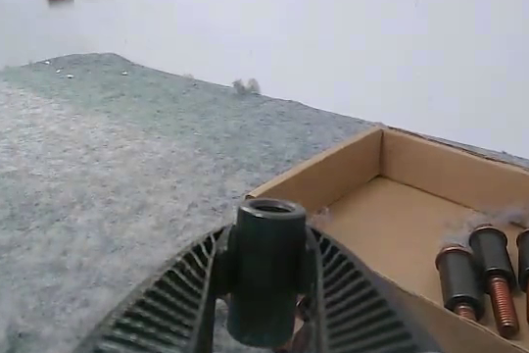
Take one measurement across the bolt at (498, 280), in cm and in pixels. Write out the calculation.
True span ≈ 1.6 cm
Endpoints: (483, 285), (514, 275)
Span in the image = √((514 - 483)² + (285 - 275)²) = 33 px
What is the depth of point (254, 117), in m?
0.467
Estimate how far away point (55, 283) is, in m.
0.230
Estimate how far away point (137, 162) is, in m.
0.358
